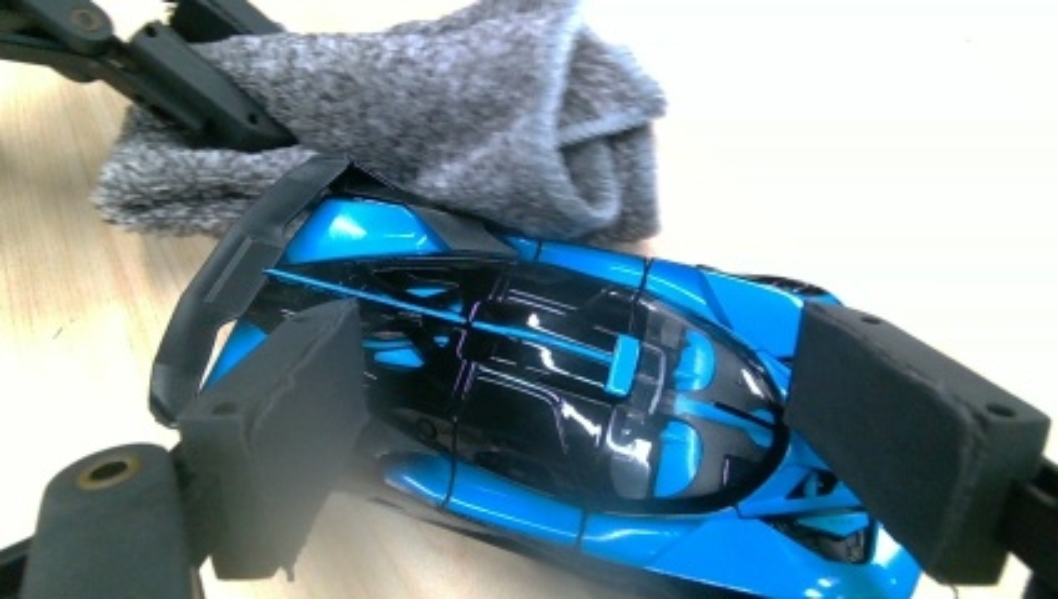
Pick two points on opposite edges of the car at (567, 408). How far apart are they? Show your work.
Real size ≈ 6.2 cm
Opposite edges: (532, 545), (610, 250)
Size in the image = √((610 − 532)² + (545 − 250)²) = 305 px
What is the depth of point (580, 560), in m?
0.092
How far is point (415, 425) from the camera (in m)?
0.099
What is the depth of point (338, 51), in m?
0.126
